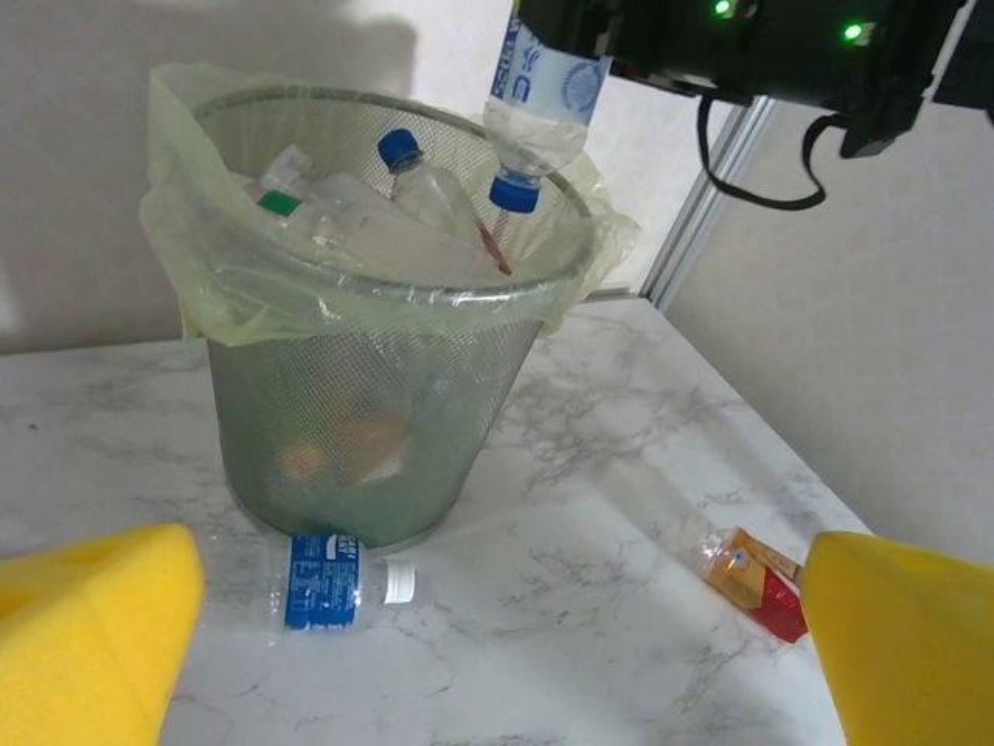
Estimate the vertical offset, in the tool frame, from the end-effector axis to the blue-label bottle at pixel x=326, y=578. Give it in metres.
0.252 metres down.
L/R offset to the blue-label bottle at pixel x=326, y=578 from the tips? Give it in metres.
0.119 metres to the left.
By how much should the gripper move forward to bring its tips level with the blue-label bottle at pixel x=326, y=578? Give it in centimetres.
21.7 centimetres.
